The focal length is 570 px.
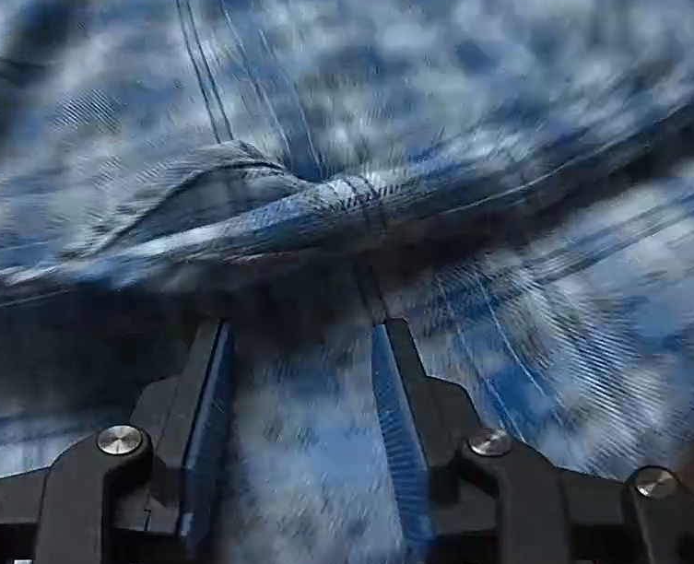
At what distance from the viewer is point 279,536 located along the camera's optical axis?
11.2cm

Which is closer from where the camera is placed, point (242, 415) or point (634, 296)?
point (242, 415)

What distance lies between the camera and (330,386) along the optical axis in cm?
13.5

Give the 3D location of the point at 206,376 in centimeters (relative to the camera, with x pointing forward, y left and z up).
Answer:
(10.0, 2.5, -1.8)

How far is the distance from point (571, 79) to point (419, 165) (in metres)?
0.10

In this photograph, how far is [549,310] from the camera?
155 millimetres

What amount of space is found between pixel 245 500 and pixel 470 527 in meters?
0.06

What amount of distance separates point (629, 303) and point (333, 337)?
91 millimetres

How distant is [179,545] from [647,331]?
0.466ft

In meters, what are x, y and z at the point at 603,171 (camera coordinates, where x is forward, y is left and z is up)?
(0.183, -0.091, 0.035)

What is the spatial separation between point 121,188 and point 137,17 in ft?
0.29

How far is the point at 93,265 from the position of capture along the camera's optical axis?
5.14 inches

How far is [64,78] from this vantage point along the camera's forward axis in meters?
0.17

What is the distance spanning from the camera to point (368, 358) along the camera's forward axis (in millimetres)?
141

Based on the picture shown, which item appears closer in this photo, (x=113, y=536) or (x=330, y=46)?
(x=113, y=536)

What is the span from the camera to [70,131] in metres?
0.16

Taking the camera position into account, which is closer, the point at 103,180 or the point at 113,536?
the point at 113,536

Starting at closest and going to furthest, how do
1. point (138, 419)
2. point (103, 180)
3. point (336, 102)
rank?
point (138, 419) → point (103, 180) → point (336, 102)

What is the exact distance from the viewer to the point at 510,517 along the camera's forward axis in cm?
6.9

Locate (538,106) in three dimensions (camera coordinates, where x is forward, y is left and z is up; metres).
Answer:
(0.195, -0.072, 0.062)

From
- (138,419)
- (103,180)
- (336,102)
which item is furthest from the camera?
(336,102)

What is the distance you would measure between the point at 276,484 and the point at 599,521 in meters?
0.07

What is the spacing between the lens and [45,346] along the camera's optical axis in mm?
125
